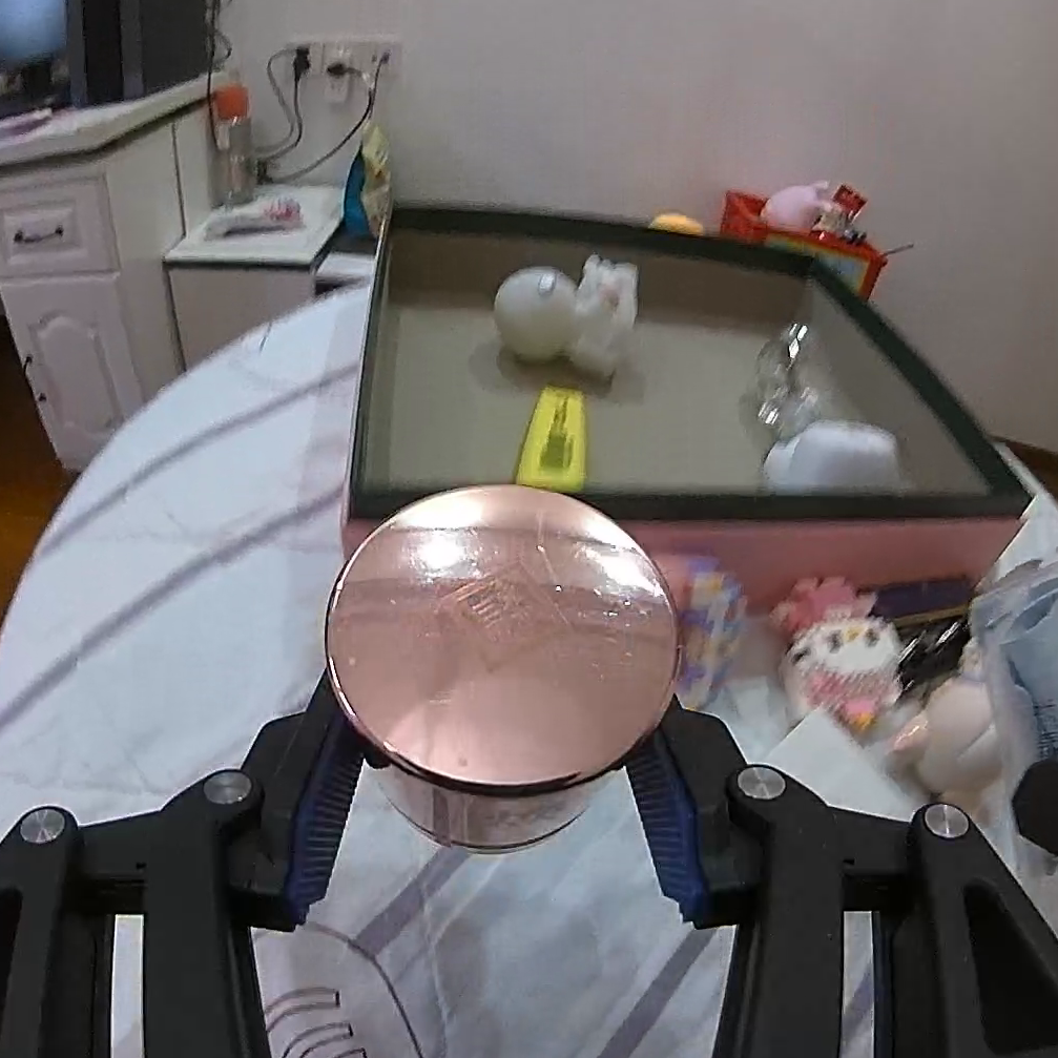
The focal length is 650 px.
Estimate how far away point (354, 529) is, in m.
0.179
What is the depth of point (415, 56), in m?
1.090
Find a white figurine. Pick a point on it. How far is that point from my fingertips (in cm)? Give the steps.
Where the fingertips would meet: pixel (485, 664), depth ~ 13.1 cm
White figurine: pixel (544, 317), depth ~ 29.3 cm
Ahead = object depth - fingertip depth = 29.3 - 13.1 = 16.2 cm
Right of the fingertips ~ 2.7 cm
Down from the fingertips ~ -11.8 cm
Distance = sqrt(ahead**2 + right**2 + down**2) = sqrt(16.2**2 + 2.7**2 + (-11.8)**2) = 20.2 cm
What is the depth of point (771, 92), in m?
1.078
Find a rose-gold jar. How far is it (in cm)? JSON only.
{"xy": [498, 626], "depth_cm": 8.0}
